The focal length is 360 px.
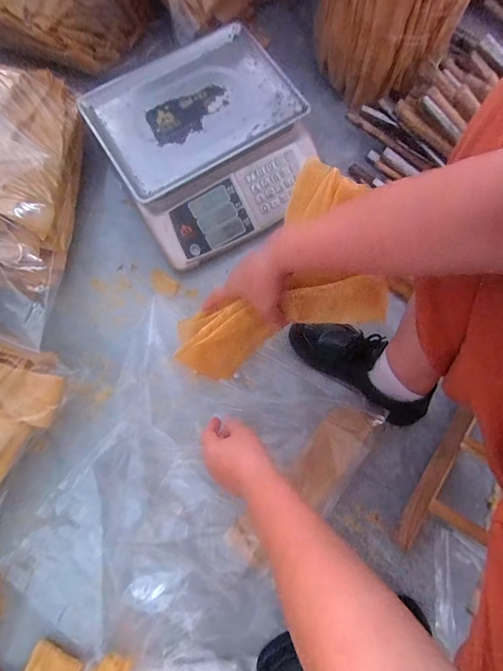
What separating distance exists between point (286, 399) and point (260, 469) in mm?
218

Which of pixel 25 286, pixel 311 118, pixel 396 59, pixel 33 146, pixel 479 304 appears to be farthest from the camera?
pixel 311 118

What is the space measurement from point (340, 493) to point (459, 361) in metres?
0.283

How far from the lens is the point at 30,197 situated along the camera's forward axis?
571 mm

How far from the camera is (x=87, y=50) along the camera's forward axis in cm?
68.7

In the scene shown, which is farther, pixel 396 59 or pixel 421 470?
pixel 396 59

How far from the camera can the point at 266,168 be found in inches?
25.06

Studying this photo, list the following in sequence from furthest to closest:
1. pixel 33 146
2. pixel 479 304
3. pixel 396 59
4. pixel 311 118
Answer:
pixel 311 118 > pixel 396 59 > pixel 33 146 > pixel 479 304

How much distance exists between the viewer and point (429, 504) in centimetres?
54.8

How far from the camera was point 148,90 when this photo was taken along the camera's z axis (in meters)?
0.642

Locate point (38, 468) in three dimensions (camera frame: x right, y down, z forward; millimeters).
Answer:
(-351, 220, 586)

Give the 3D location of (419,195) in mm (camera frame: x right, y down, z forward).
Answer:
(124, -103, 263)

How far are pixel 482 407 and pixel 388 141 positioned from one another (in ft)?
1.804

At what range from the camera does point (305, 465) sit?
22.82 inches

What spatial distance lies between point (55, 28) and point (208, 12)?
0.286 meters

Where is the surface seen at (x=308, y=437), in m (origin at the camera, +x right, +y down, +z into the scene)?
(0.092, 0.165, 0.578)

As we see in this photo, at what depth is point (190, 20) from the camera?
2.327 feet

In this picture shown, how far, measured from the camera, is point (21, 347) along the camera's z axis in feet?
1.704

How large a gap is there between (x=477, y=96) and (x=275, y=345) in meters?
0.527

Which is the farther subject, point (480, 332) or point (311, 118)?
point (311, 118)

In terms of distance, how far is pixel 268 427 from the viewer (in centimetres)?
58.7

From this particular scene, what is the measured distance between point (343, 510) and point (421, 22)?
32.19 inches

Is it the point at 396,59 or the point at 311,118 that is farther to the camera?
the point at 311,118
